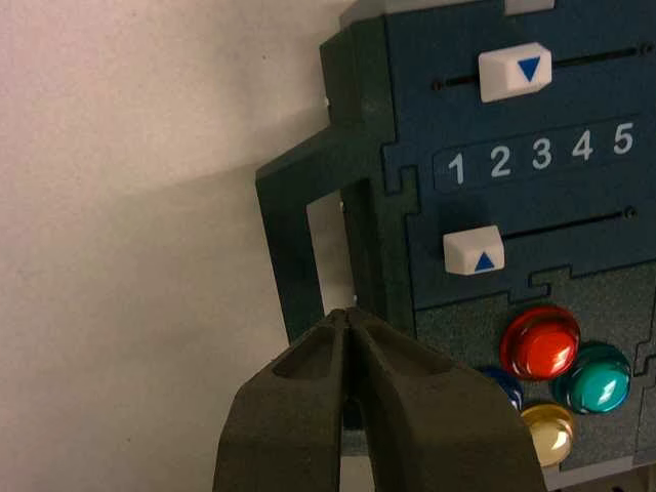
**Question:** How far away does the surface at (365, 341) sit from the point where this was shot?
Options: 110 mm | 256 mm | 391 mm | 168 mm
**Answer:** 110 mm

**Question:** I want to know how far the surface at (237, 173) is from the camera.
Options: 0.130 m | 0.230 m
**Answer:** 0.230 m

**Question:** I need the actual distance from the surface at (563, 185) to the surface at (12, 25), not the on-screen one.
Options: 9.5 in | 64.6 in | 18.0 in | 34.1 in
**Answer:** 9.5 in

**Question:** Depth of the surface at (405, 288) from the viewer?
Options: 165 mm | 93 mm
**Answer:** 165 mm

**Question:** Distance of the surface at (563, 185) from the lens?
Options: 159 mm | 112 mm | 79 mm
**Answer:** 159 mm

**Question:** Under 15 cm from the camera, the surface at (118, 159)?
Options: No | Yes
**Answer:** No

